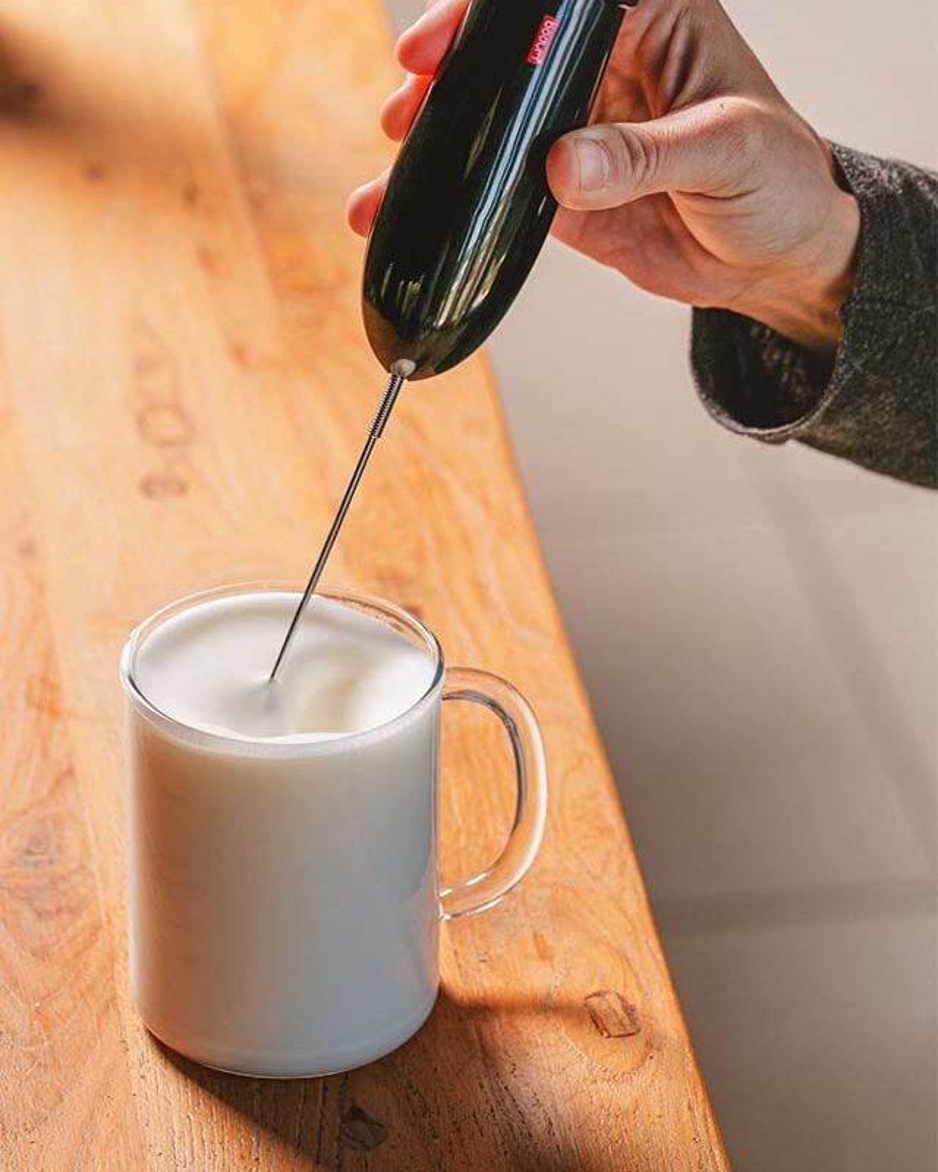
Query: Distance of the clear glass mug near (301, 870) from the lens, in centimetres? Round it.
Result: 66 cm from the camera.
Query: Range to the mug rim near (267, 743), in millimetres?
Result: Close to 643 mm.
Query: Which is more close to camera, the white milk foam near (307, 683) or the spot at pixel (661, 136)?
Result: The white milk foam near (307, 683) is closer to the camera.
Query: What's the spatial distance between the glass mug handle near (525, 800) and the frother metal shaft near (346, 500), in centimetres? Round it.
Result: Somewhere around 10 cm.
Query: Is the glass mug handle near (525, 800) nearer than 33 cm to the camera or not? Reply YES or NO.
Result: NO.
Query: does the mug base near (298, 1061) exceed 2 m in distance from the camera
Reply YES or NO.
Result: NO.
